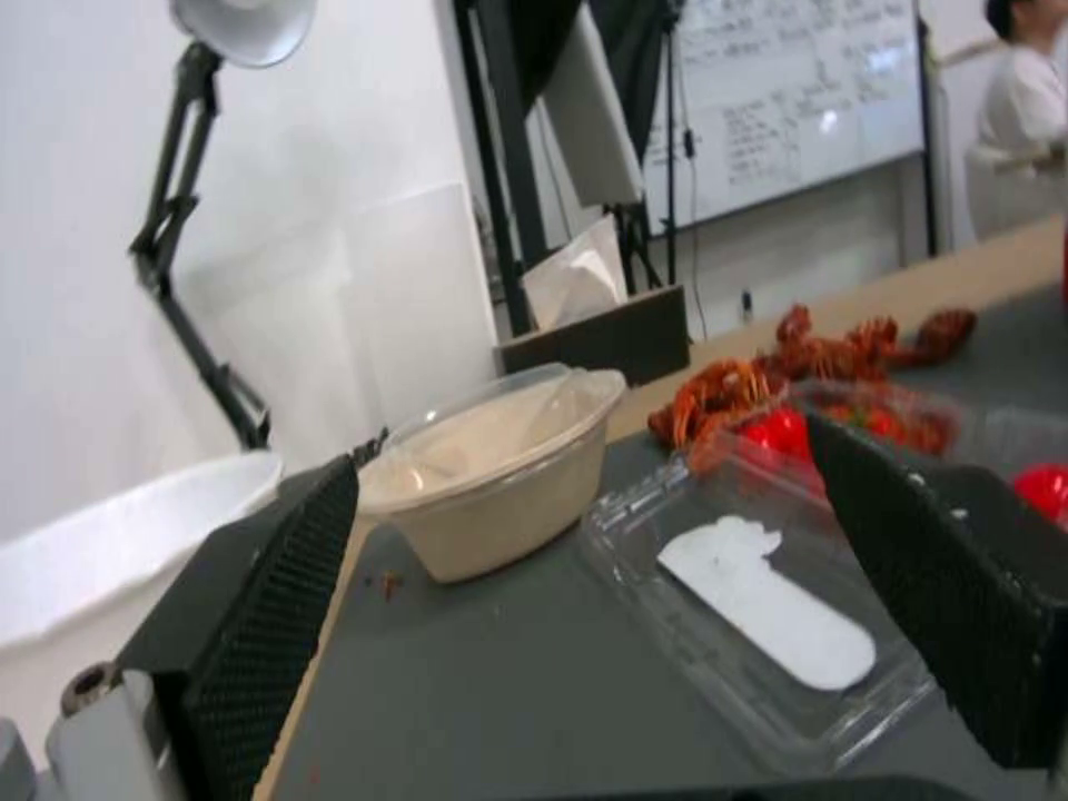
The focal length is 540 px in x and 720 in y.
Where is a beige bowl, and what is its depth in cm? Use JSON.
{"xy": [502, 477], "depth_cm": 31.9}
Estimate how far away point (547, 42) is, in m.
0.98
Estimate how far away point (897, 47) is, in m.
2.62
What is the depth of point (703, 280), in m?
2.83
